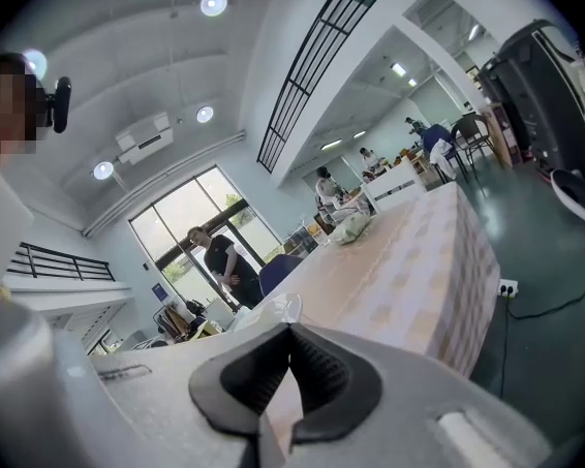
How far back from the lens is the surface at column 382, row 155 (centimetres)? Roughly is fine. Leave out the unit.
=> 469
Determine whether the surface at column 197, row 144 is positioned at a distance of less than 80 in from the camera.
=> no
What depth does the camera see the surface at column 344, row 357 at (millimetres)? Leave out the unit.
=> 57
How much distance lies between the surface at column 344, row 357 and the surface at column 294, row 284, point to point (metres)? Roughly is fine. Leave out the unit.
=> 0.55
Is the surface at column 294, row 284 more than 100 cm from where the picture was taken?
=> no
